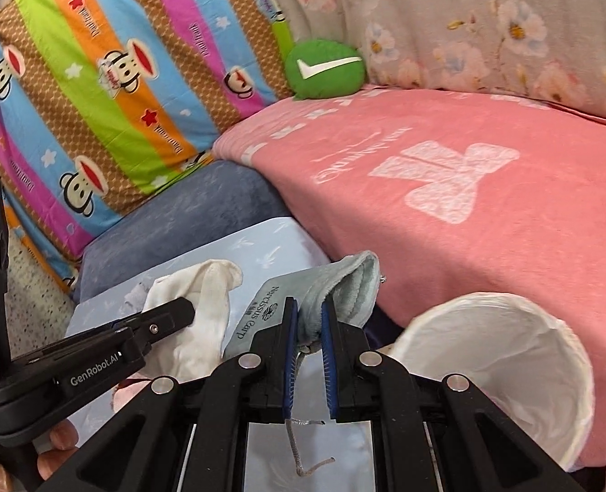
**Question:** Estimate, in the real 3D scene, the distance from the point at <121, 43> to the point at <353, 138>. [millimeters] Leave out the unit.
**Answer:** 877

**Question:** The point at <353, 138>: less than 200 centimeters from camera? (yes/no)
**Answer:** yes

